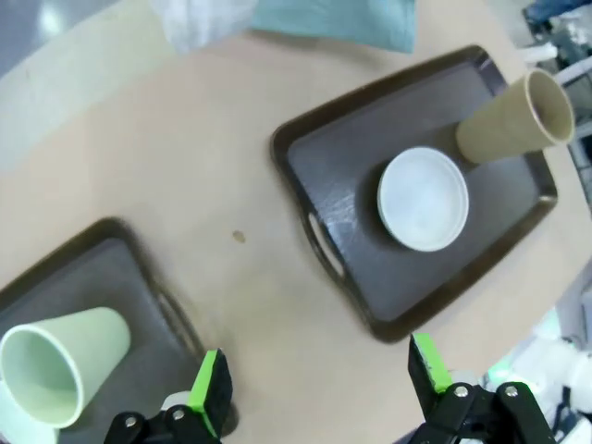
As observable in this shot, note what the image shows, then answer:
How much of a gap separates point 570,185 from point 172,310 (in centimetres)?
74.8

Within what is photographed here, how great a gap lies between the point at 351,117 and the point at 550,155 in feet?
1.431

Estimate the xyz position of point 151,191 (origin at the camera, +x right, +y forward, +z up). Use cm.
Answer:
(-15.7, 35.6, 4.2)

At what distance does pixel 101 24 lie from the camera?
336mm

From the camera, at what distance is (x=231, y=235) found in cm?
38.0

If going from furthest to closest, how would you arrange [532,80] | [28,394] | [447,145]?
[447,145] → [532,80] → [28,394]

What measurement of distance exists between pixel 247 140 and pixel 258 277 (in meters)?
0.163

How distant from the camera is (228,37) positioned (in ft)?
1.262

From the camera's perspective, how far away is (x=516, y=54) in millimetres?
516

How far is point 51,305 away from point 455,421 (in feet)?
1.312

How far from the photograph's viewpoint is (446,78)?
456 millimetres

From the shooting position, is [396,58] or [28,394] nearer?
[28,394]

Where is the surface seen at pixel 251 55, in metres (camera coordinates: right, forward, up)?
(-0.051, 0.393, 0.223)

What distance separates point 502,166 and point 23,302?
2.276 feet

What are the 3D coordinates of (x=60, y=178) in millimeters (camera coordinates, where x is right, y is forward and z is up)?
(-267, 324, 59)

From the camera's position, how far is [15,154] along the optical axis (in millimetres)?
305

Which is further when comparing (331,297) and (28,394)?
(331,297)

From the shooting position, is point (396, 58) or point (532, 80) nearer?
point (532, 80)

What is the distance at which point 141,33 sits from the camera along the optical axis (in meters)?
0.351

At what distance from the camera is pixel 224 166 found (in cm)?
37.9

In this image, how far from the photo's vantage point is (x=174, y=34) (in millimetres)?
363

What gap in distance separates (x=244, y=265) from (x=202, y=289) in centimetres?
5.6

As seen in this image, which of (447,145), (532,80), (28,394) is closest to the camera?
(28,394)
